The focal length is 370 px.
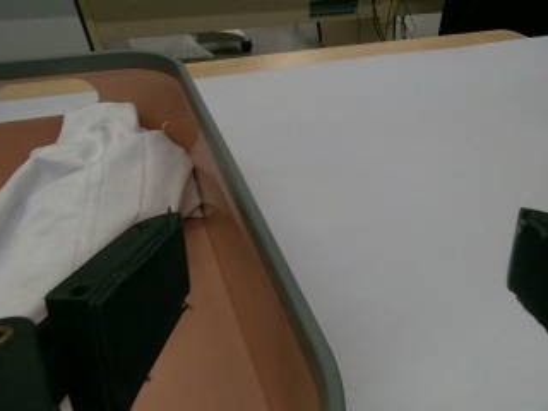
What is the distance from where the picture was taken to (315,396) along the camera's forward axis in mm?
100

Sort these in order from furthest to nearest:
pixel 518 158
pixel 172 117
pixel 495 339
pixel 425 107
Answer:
pixel 425 107 > pixel 518 158 > pixel 172 117 > pixel 495 339

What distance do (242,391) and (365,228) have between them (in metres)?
0.132

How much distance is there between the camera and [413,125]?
1.162 feet

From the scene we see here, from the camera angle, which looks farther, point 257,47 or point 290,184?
point 257,47

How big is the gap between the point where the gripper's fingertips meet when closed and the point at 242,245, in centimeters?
5.5

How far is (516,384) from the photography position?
0.569ft

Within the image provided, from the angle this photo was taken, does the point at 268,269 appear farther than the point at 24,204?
No

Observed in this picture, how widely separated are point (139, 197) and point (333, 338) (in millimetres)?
122

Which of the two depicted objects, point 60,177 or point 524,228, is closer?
point 524,228

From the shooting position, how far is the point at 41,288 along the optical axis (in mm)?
145

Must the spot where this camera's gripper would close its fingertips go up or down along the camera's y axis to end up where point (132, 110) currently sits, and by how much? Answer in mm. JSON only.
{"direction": "up", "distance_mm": 67}

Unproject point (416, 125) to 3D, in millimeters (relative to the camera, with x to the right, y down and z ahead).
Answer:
(141, -78, 354)

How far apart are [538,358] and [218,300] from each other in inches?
6.84

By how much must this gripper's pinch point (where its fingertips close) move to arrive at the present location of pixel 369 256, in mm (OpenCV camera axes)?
(41, 25, 124)

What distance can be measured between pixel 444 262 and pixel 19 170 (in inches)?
9.29

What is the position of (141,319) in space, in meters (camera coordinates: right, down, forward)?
(-0.025, 0.022, 0.074)

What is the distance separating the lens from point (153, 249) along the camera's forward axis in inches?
3.16

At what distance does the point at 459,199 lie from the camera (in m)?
0.274

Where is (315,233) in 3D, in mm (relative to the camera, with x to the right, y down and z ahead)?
(29, 19, 251)

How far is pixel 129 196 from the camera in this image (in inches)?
7.30

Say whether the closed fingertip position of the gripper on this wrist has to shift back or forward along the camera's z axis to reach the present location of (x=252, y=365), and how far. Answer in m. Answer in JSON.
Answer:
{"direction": "forward", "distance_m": 0.068}

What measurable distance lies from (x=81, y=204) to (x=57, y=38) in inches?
52.12

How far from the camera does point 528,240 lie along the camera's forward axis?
7.9 centimetres

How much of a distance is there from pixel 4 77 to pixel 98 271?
226 millimetres

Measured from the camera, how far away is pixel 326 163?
0.309 metres

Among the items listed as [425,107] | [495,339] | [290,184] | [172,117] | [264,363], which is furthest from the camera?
[425,107]
